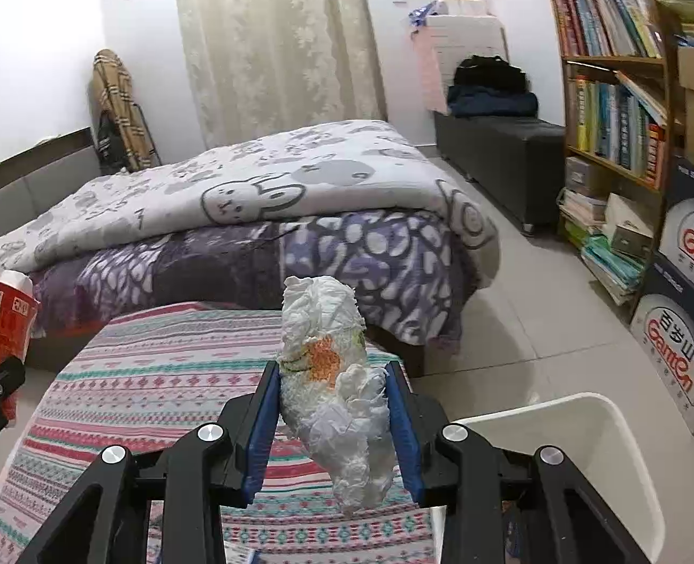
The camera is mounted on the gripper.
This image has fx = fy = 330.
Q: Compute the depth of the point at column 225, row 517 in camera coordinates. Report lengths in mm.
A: 231 millimeters
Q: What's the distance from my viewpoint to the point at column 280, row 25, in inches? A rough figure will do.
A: 73 inches
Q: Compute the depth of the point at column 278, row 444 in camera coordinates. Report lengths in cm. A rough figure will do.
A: 30 centimeters
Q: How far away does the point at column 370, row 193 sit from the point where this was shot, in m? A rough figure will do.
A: 0.52 meters
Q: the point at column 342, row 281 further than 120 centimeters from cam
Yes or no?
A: No
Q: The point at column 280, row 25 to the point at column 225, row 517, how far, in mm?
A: 2687 millimeters
